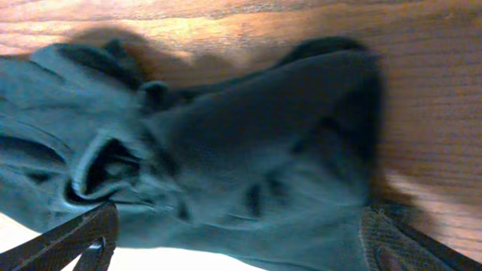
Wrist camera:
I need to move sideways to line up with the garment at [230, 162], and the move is 0.5 cm left.
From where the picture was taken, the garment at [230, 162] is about 12.8 cm away.
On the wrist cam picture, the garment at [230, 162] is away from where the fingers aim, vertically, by 0.5 cm up.
